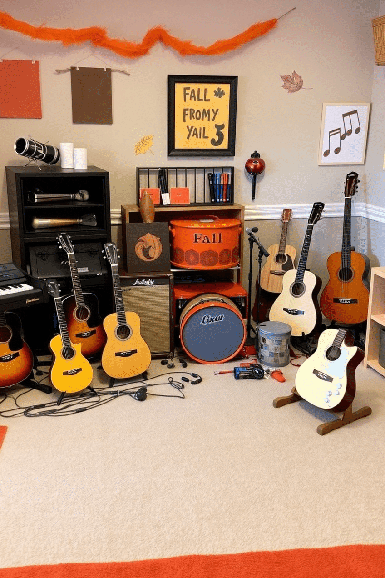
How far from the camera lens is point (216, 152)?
12.5ft

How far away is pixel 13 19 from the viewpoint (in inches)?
129

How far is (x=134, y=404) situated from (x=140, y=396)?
0.05m

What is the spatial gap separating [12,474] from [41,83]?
235 centimetres

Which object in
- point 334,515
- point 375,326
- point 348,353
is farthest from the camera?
point 375,326

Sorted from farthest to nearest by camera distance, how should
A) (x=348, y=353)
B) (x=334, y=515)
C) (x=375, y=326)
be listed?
1. (x=375, y=326)
2. (x=348, y=353)
3. (x=334, y=515)

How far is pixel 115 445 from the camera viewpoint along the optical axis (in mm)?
2700

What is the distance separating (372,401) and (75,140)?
2.45 meters

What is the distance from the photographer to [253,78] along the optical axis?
376 cm

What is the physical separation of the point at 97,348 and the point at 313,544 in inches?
73.6

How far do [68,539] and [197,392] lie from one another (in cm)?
129

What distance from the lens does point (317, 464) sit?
256cm

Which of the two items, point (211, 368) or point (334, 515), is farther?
point (211, 368)

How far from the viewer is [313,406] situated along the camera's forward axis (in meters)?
3.09

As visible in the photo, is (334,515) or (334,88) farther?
(334,88)

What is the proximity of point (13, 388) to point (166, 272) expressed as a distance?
3.79ft

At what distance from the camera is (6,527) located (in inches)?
84.3

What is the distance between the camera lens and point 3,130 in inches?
136

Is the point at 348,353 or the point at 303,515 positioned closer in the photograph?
the point at 303,515

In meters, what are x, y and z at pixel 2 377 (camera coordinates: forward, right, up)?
(3.11, -1.07, -0.50)

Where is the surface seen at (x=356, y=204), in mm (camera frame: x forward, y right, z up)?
(4142, 1233, 637)

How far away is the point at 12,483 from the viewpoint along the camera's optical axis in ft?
7.88

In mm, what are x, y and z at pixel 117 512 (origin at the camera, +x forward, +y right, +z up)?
(2234, -300, -892)
